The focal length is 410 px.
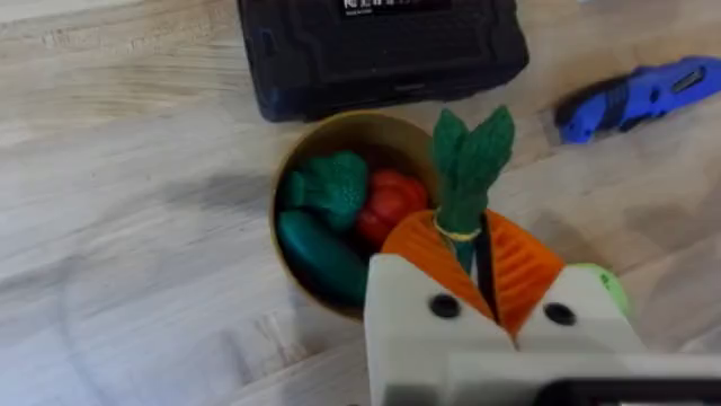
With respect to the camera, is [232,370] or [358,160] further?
[232,370]

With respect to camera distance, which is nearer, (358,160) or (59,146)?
(358,160)

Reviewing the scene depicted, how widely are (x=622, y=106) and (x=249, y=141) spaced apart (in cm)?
34.9

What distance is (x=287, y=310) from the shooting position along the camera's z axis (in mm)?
338

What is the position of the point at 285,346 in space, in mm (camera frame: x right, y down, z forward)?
(-59, 114, 335)

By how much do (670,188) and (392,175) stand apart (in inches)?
13.28

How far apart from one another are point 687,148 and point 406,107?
0.33m

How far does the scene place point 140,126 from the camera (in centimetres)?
32.7

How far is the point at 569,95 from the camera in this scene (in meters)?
0.42

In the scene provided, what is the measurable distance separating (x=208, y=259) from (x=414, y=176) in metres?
0.18

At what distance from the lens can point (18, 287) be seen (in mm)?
298

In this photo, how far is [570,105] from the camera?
422 mm

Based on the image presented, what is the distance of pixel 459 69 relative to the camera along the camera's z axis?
0.33 meters

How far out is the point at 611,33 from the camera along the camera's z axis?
1.459ft

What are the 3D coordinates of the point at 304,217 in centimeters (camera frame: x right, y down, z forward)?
(-3.3, 0.6, 25.9)

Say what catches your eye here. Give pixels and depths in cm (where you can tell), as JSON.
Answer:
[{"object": "boxy black case", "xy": [383, 51], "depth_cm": 31.4}, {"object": "ribbed dark-green vegetable", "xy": [466, 169]}]

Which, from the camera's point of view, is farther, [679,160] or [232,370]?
[679,160]

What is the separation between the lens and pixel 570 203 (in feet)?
1.34
